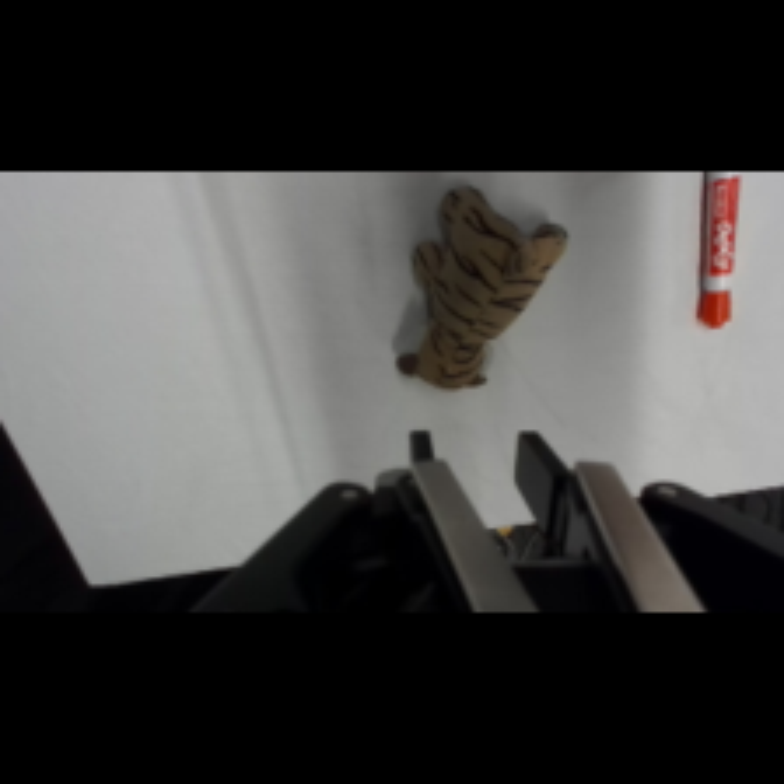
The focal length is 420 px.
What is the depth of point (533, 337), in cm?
34.9
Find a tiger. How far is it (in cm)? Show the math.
Location: (484, 274)
Edge pixels: (418, 376), (507, 221)
Size in the image = sqrt((507 - 418)^2 + (376 - 221)^2) = 179 px
True size: about 13.4 cm
Depth = focal length * true size / size in the image = 420 * 13.4 / 179 = 31.4 cm
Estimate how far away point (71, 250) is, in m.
0.330
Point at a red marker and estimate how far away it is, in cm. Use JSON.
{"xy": [722, 190], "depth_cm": 29.7}
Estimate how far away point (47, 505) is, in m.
0.410
